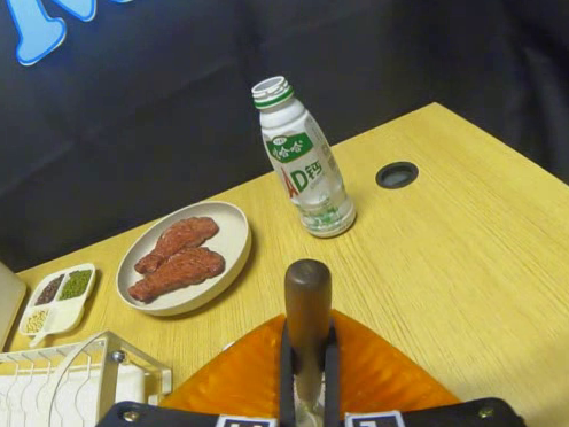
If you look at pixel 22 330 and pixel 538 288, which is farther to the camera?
pixel 22 330

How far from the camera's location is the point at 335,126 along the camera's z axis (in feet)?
1.998

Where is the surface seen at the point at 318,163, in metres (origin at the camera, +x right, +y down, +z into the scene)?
(0.032, -0.054, 0.356)

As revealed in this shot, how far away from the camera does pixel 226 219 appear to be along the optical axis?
0.516m

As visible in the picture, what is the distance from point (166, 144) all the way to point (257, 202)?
20.0cm

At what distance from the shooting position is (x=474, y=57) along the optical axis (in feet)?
1.818

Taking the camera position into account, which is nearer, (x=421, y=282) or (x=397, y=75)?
(x=421, y=282)

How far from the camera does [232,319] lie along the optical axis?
0.367m

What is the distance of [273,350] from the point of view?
0.118m

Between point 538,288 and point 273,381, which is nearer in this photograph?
point 273,381

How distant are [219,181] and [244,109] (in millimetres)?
152

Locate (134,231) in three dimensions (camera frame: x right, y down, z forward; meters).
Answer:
(-0.268, 0.042, 0.639)

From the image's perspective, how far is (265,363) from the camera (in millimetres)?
110

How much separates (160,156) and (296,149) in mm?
351

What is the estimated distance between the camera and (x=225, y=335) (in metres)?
0.351

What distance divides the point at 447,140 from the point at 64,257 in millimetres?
732

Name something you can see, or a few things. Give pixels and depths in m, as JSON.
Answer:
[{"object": "orange plate", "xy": [369, 374], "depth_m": 0.101}]

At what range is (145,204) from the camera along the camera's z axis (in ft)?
2.154
